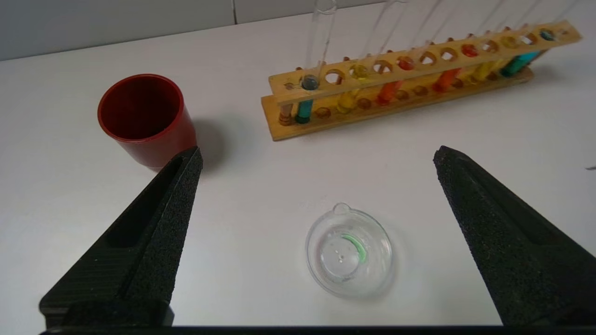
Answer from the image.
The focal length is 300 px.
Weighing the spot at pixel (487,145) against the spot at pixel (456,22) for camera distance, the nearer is the spot at pixel (487,145).
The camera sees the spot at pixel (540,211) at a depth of 37.8 centimetres.
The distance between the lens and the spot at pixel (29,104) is 39.7 centimetres.
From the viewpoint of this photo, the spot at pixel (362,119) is 41.4 centimetres away.
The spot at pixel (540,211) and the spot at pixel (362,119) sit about 25.4 centimetres from each other.
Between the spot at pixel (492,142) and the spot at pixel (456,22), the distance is 24.0 centimetres.
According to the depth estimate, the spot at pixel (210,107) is 41.3 centimetres from the camera.
